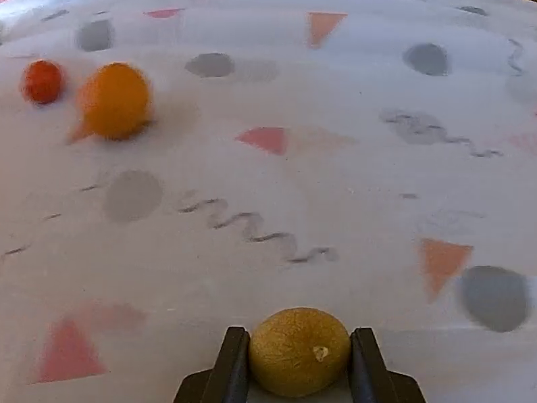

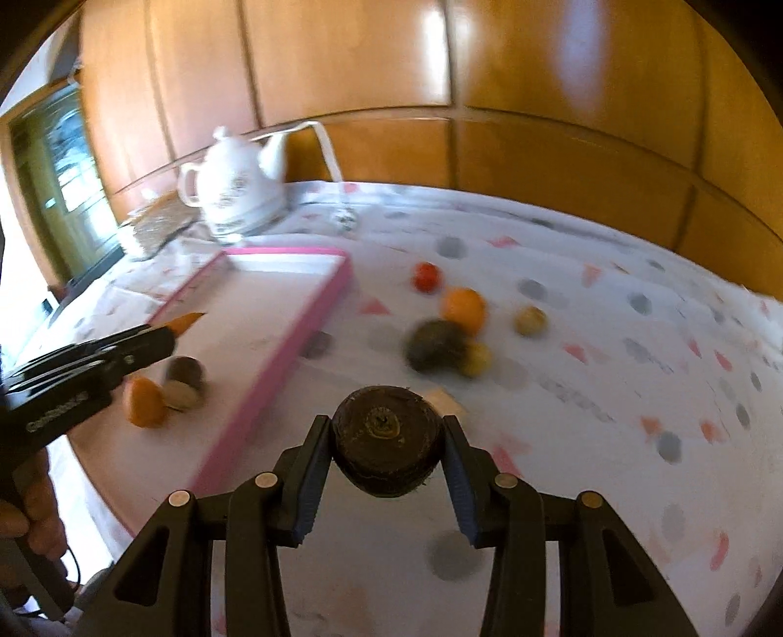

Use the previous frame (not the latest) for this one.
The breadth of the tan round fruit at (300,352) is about 2.8 centimetres.
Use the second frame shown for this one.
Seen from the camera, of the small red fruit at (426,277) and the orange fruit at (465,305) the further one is the small red fruit.
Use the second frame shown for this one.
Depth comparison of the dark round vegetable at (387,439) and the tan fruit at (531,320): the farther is the tan fruit.
